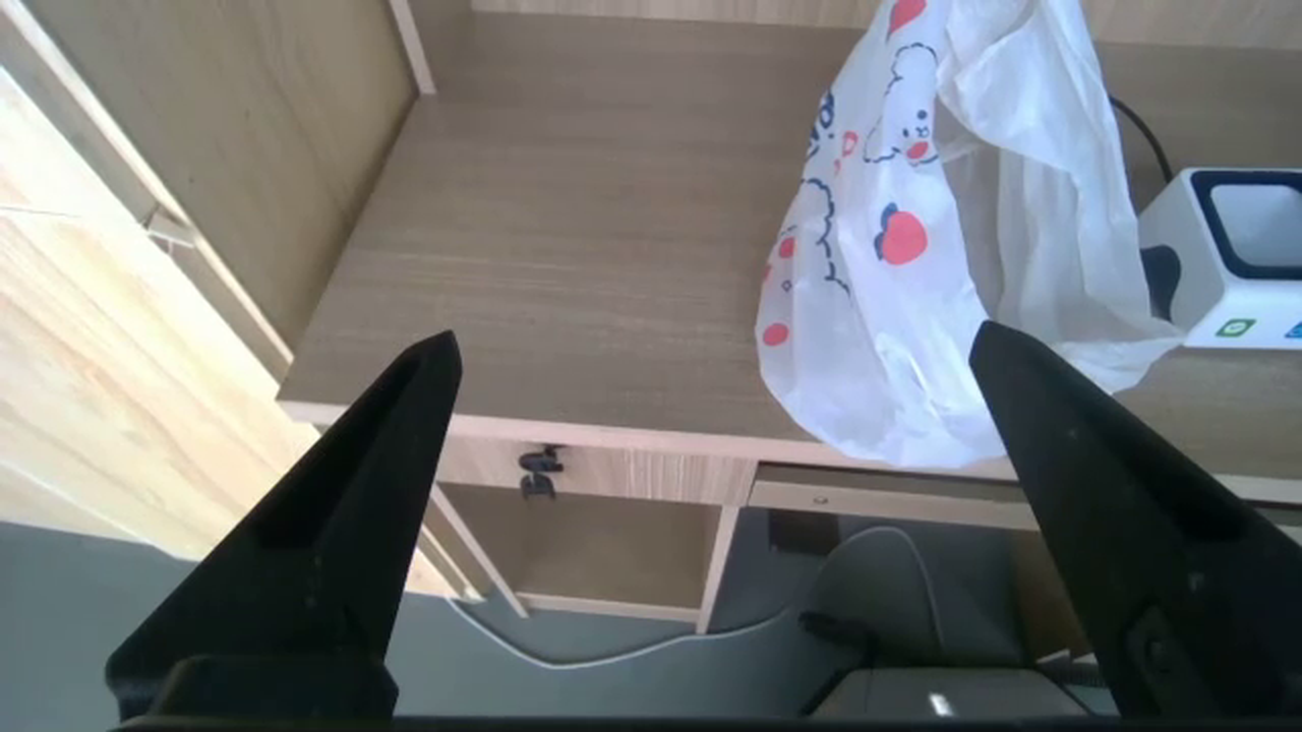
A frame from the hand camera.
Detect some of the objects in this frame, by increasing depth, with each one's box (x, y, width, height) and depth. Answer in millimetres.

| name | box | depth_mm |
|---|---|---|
| white electronic device | [1139, 169, 163, 181] | 448 |
| white plastic bag | [757, 0, 421, 468] | 532 |

